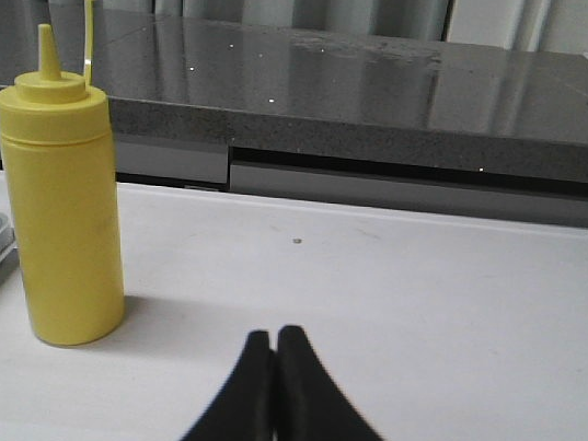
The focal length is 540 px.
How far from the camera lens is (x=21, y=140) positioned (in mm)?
291

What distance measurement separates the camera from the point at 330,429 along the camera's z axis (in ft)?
0.25

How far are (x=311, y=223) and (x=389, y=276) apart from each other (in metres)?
0.11

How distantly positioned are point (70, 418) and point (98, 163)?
5.80 inches

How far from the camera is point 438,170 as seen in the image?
0.60m

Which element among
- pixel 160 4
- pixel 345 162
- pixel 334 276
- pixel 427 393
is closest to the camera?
pixel 427 393

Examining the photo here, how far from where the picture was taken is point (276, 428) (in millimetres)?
94

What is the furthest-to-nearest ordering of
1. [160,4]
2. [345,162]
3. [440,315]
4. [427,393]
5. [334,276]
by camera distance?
[160,4] > [345,162] > [334,276] > [440,315] > [427,393]

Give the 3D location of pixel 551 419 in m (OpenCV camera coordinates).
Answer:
(0.159, 0.124, 0.343)

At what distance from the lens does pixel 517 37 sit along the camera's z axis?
42.15 inches

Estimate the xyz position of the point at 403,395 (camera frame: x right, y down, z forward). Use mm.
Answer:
(70, 112, 349)

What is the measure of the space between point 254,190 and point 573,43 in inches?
32.31

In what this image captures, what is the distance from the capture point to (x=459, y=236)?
0.55m

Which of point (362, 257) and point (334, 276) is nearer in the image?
point (334, 276)

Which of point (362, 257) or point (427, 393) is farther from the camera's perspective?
point (362, 257)

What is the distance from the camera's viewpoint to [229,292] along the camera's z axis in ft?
1.41

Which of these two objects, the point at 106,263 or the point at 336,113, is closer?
the point at 106,263

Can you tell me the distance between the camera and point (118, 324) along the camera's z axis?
38.0 centimetres

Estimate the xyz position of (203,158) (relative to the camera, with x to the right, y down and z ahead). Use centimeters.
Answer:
(-10.0, -6.8, 58.8)

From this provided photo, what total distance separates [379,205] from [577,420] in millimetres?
304

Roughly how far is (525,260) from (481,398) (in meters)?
0.21

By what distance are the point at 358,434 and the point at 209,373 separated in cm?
29.0

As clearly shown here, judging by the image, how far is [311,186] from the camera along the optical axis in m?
0.59
